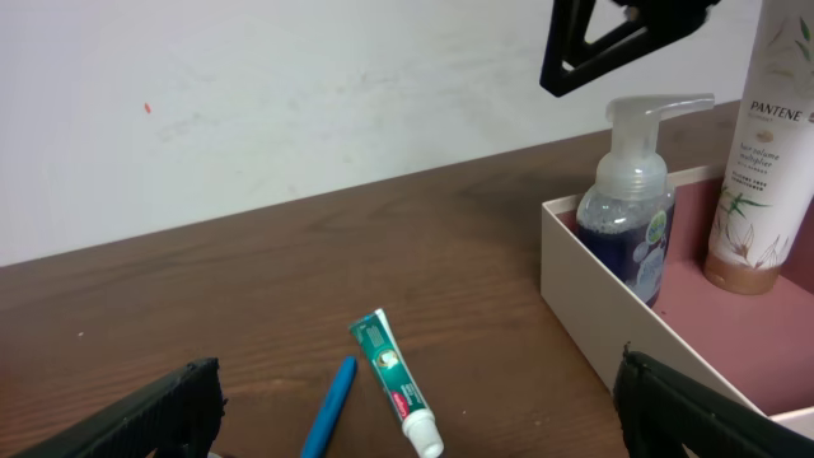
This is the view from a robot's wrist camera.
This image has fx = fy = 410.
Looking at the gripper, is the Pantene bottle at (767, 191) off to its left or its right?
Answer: right
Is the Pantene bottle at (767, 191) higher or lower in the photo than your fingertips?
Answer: higher
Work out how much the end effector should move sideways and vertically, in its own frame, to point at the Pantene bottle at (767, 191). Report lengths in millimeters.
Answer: right: 245 mm and down: 27 mm
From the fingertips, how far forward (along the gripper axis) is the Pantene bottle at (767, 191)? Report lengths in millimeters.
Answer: 192 mm
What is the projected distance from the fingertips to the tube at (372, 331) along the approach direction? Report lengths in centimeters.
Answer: 19.4 cm
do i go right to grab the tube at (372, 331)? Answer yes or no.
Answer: no
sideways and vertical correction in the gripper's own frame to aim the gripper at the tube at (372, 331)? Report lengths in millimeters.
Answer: left: 31 mm and down: 149 mm
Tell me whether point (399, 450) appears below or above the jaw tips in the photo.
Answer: below
